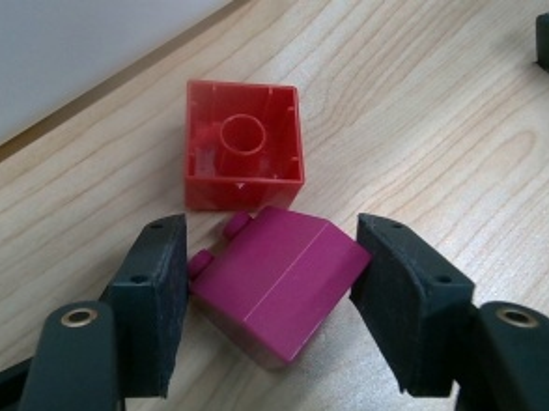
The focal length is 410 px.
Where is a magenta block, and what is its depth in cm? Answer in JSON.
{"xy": [267, 290], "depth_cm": 8.0}
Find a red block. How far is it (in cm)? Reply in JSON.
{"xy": [256, 133], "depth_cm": 10.2}
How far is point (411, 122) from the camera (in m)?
0.146
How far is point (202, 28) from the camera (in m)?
0.149
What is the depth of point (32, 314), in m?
0.109
